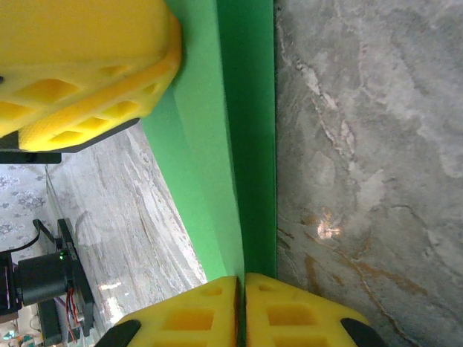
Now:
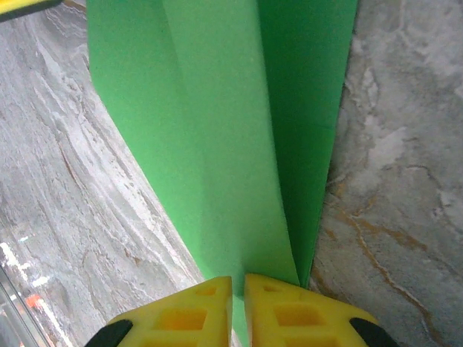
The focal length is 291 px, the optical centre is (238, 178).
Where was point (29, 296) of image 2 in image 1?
hidden
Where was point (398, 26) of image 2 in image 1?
[360, 83]
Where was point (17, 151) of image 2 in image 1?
[112, 214]
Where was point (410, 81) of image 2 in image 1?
[378, 127]
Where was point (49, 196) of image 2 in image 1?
[130, 250]
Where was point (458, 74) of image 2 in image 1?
[416, 117]
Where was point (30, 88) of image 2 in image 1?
[121, 163]
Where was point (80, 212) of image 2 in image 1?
[150, 263]
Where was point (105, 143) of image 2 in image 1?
[166, 202]
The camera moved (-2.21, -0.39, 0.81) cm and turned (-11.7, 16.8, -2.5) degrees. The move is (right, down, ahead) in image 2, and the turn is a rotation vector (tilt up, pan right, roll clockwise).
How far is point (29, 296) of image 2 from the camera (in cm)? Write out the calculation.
Match in image 1: hidden, so can't triangulate
Depth by eye: about 24.9 cm
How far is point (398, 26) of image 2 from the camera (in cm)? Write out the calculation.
Match in image 1: (360, 83)
Lens distortion: small
With the camera's turn undone = (360, 83) rotated by (11.7, -16.8, 2.5) degrees = (280, 26)
Disparity in x = 280 - 398 = -118 px
Pixels from centre = 280 - 238 = 42 px
Depth = (focal length * move right - pixels from centre * move ahead) / disparity = (291 * (-2.21) - 42 * 0.81) / (-118) = (-643.11 - 34.02) / (-118) = -677.13 / (-118) = 5.7 cm
